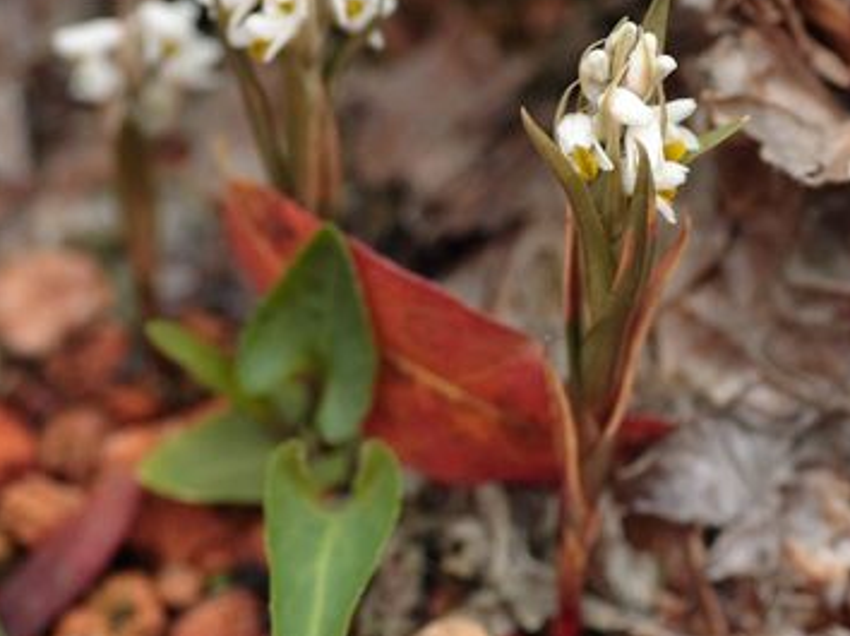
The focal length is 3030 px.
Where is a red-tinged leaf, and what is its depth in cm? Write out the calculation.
Position in the image: (426, 358)
Opposite edges: (231, 188), (555, 476)
Apparent size = √((555 - 231)² + (476 - 188)²) = 433 px
True size ≈ 4.8 cm
Distance = focal length × true size / apparent size = 3030 × 4.8 / 433 = 33.6 cm
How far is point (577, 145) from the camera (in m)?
0.30
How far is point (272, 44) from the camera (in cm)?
32.4
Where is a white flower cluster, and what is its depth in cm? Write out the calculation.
Position in the image: (627, 116)
Opposite edges: (613, 30), (671, 222)
Apparent size = √((671 - 613)² + (222 - 30)²) = 201 px
True size ≈ 2.0 cm
Distance = focal length × true size / apparent size = 3030 × 2.0 / 201 = 30.1 cm
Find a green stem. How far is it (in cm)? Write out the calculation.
Position in the image: (138, 212)
Opposite edges: (128, 116), (147, 318)
Apparent size = √((147 - 128)² + (318 - 116)²) = 203 px
True size ≈ 2.5 cm
Distance = focal length × true size / apparent size = 3030 × 2.5 / 203 = 37.3 cm
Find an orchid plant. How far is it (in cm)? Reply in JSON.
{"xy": [611, 258], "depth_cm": 30.7}
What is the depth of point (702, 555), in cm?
34.0
